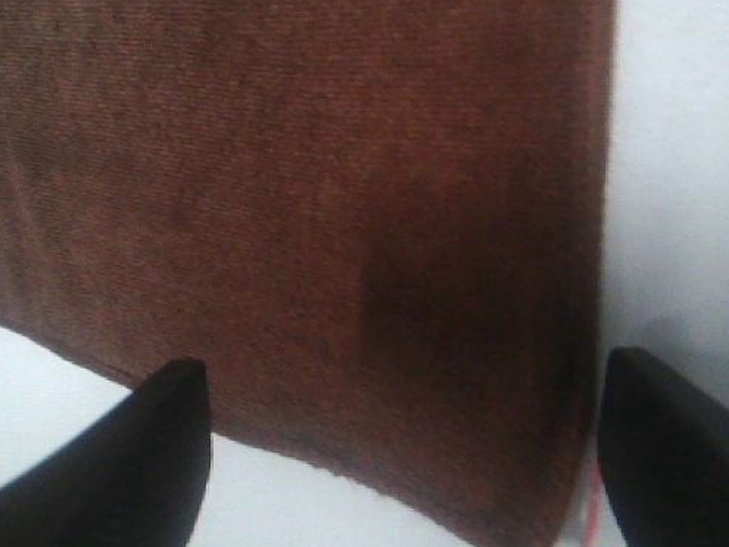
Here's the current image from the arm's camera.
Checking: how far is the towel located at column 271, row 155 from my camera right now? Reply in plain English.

14.0 cm.

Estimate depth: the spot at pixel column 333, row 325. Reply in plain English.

14.5 cm or so.

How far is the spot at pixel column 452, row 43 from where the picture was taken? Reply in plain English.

It's roughly 11.5 cm from the lens.

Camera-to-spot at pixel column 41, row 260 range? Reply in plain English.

It's roughly 18.9 cm from the lens.

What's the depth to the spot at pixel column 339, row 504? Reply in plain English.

Roughly 16.0 cm.

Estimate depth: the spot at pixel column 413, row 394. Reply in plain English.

The camera is 14.0 cm from the spot at pixel column 413, row 394.

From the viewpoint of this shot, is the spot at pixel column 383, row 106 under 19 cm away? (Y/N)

Y

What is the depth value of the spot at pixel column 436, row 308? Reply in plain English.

Looks like 13.2 cm.

